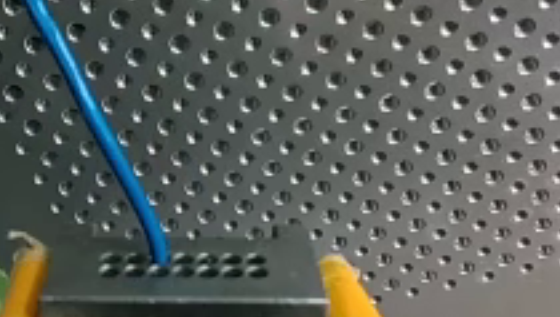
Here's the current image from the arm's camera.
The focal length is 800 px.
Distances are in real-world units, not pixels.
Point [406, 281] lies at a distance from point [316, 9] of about eighteen centimetres.
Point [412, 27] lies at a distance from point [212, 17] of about nine centimetres.
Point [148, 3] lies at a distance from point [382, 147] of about thirteen centimetres.
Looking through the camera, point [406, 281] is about forty-five centimetres away.
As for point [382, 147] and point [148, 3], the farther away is point [382, 147].
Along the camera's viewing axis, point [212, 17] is thirty-four centimetres out.
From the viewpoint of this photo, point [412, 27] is thirty-five centimetres away.
